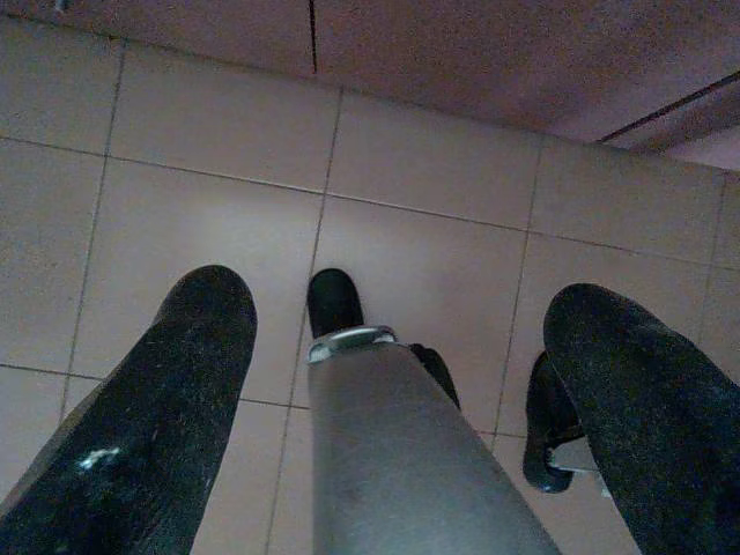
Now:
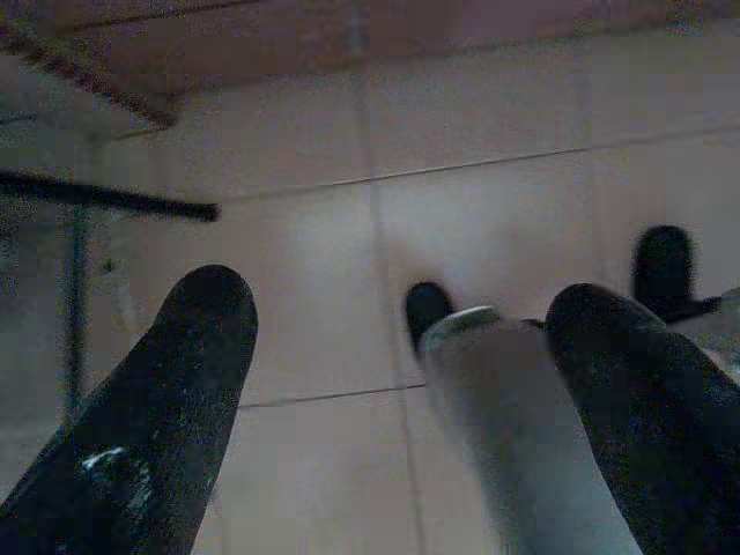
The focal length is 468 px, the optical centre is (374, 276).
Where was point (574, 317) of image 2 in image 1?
on the gripper
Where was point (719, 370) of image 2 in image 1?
on the gripper
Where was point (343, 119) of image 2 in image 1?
[106, 103]
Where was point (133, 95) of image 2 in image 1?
out of view
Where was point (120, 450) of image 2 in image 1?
on the gripper
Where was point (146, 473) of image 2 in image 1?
on the gripper
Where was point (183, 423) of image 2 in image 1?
on the gripper
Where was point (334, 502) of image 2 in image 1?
out of view
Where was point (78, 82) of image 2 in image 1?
out of view
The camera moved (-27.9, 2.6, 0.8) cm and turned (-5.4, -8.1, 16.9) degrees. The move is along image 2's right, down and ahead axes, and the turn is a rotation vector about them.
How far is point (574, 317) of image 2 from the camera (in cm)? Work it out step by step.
Match in image 1: it moves with the camera, so can't triangulate
Depth by eye ≈ 9.4 cm
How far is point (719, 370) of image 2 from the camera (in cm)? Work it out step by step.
Match in image 1: it moves with the camera, so can't triangulate
Depth by eye ≈ 7.0 cm
